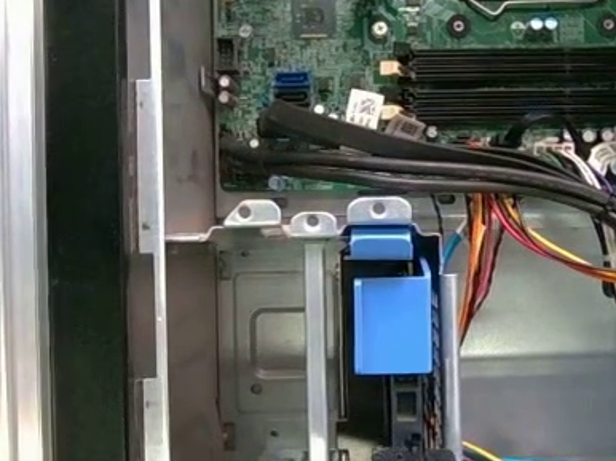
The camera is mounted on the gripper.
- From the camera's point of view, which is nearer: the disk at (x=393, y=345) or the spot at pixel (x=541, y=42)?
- That's the disk at (x=393, y=345).
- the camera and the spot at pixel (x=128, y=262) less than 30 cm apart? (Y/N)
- Y
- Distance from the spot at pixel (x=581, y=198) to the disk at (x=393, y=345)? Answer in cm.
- About 12.1 cm, straight-line.
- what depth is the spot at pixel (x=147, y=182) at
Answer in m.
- Close to 0.165 m.
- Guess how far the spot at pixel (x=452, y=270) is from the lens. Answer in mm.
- About 319 mm from the camera.
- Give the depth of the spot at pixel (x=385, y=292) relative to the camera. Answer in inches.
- It's about 6.6 in away.
